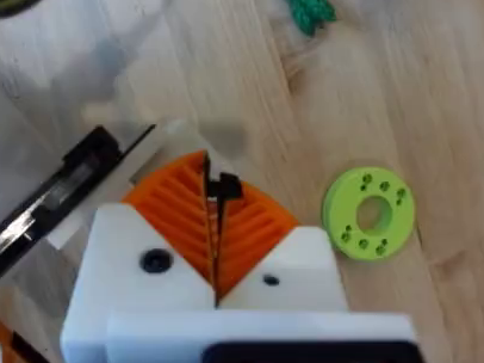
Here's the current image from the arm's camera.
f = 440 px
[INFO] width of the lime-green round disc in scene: 3.6 inches
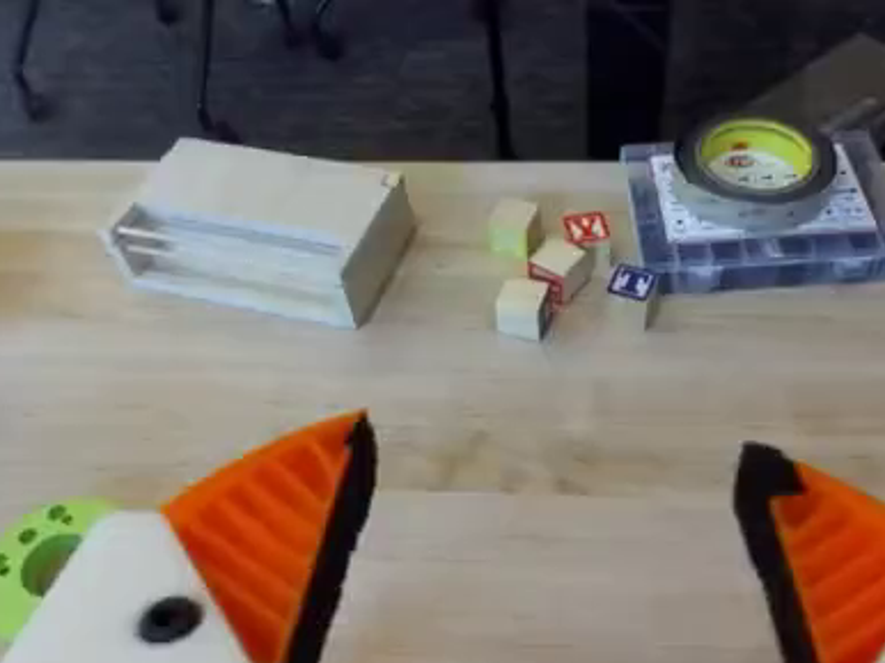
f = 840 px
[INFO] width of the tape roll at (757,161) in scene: 4.3 inches
